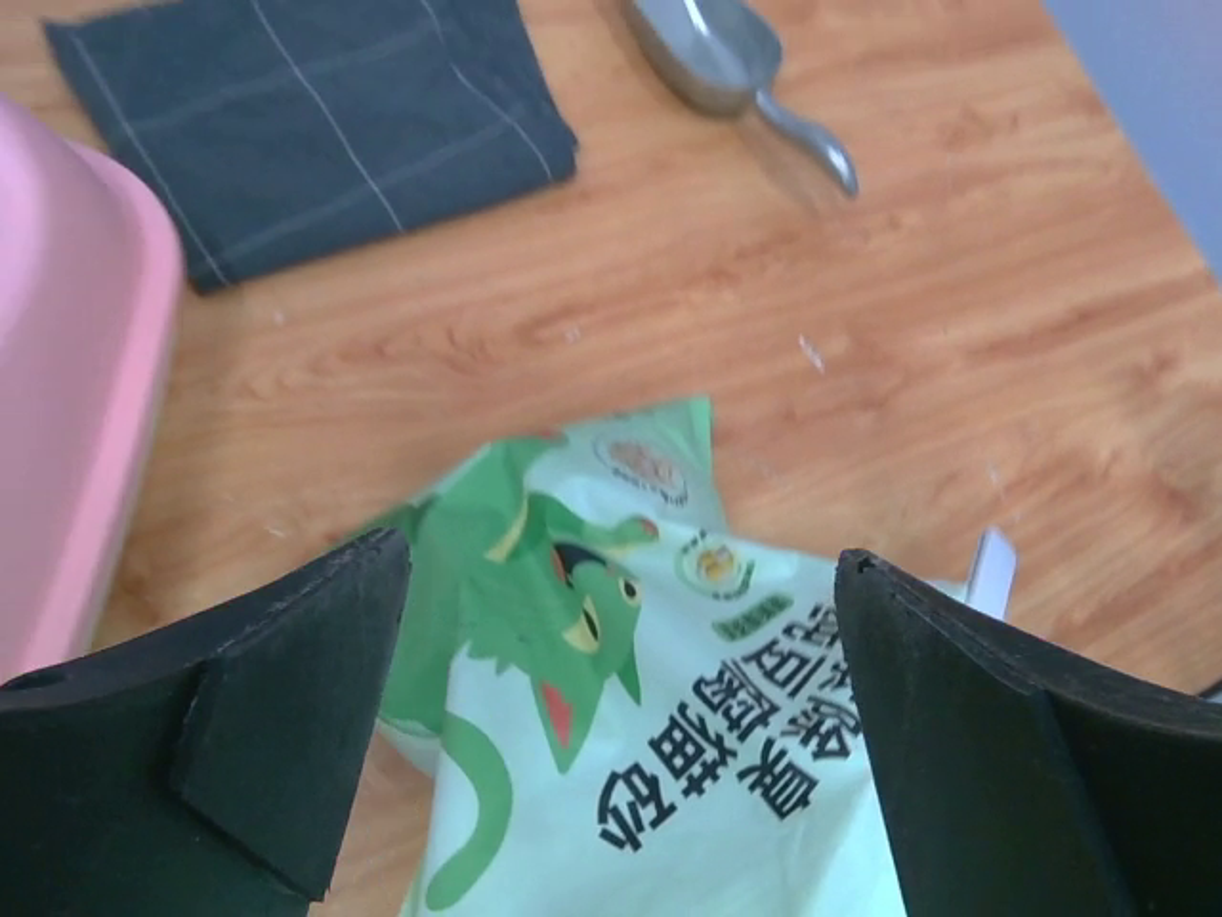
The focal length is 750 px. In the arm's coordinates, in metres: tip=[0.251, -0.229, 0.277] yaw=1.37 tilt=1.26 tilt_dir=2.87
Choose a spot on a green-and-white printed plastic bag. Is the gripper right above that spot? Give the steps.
Green-and-white printed plastic bag: at (621, 692)
Going straight down, the gripper lands at: (538, 652)
Offset right in the picture ~ 0.031 m
Offset up in the picture ~ -0.014 m
Picture right, in the arm's axes = (cos(yaw), sin(yaw)) = (cos(1.37), sin(1.37)) = (0.199, 0.980)
Picture up, in the arm's axes = (-sin(yaw), cos(yaw)) = (-0.980, 0.199)
Move = offset right * picture right + offset up * picture up = 0.031 * (0.199, 0.980) + (-0.014) * (-0.980, 0.199) = (0.020, 0.028) m
New position = tip + move = (0.251, -0.229) + (0.020, 0.028) = (0.271, -0.201) m
Length of the move = sqrt(0.020**2 + 0.028**2) = 0.034 m
Lined up (within 0.02 m)? 0.034 >= 0.02, so no
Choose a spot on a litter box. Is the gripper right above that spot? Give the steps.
Litter box: at (90, 256)
Going straight down, the gripper lands at: (538, 652)
Offset right in the picture ~ -0.184 m
Offset up in the picture ~ 0.136 m
Picture right, in the arm's axes = (cos(yaw), sin(yaw)) = (cos(1.37), sin(1.37)) = (0.199, 0.980)
Picture up, in the arm's axes = (-sin(yaw), cos(yaw)) = (-0.980, 0.199)
Move = offset right * picture right + offset up * picture up = -0.184 * (0.199, 0.980) + 0.136 * (-0.980, 0.199) = (-0.170, -0.153) m
New position = tip + move = (0.251, -0.229) + (-0.170, -0.153) = (0.081, -0.382) m
Length of the move = sqrt((-0.170)**2 + (-0.153)**2) = 0.229 m
Lined up (within 0.02 m)? 0.229 >= 0.02, so no
